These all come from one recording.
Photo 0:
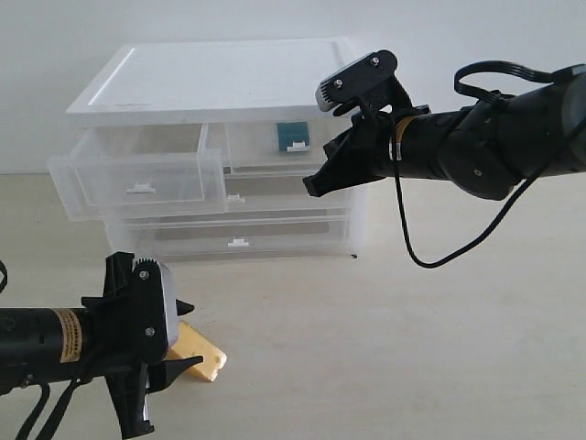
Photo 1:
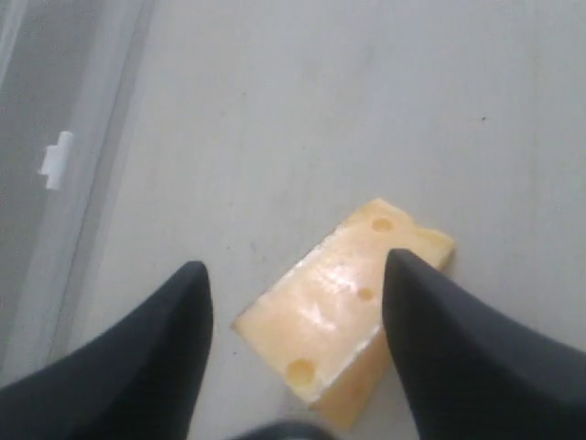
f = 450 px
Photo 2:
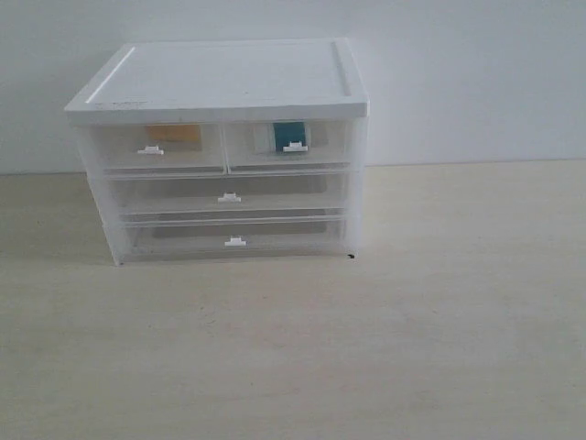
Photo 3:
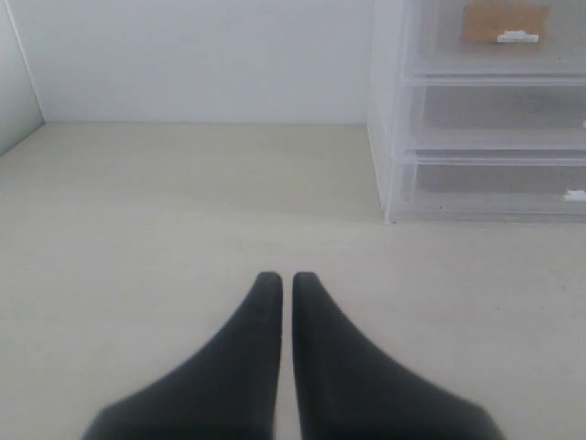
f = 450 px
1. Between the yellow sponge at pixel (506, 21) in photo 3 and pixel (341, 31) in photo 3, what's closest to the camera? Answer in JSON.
{"answer": "yellow sponge at pixel (506, 21) in photo 3"}
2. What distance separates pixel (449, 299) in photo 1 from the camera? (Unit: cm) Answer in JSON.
{"answer_cm": 9.4}
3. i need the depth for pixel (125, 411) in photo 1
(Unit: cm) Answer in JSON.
{"answer_cm": 6.7}
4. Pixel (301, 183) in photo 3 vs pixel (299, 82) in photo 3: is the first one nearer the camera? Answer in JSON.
{"answer": true}
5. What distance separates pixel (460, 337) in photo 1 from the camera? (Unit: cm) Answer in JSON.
{"answer_cm": 8.0}
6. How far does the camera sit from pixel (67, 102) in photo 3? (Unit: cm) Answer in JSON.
{"answer_cm": 54.8}
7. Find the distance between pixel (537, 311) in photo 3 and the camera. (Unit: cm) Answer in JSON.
{"answer_cm": 27.6}
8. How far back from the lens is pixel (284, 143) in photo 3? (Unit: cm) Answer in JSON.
{"answer_cm": 49.6}
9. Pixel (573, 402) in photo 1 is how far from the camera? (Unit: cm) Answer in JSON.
{"answer_cm": 5.5}
